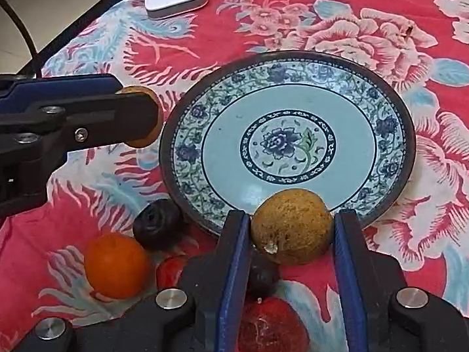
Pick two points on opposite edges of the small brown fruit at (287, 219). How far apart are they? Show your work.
Actual size ≈ 2.2 cm
Edge pixels: (274, 194), (309, 261)
Size in pixels = √((309 - 274)² + (261 - 194)²) = 76 px
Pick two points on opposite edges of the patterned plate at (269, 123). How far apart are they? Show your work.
Actual size ≈ 14.9 cm
Edge pixels: (161, 147), (413, 132)
Size in pixels = √((413 - 161)² + (147 - 132)²) = 252 px
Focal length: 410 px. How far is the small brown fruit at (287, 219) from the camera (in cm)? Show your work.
Distance = focal length · actual size / size in pixels = 410 · 2.2 / 76 = 11.9 cm
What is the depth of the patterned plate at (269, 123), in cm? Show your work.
Distance = focal length · actual size / size in pixels = 410 · 14.9 / 252 = 24.2 cm
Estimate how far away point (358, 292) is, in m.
0.084
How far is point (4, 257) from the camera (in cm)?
19.4
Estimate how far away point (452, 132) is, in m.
0.244
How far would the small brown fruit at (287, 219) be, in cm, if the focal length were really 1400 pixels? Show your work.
Distance = focal length · actual size / size in pixels = 1400 · 2.2 / 76 = 40.5 cm
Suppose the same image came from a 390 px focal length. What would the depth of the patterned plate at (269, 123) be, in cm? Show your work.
Distance = focal length · actual size / size in pixels = 390 · 14.9 / 252 = 23.1 cm
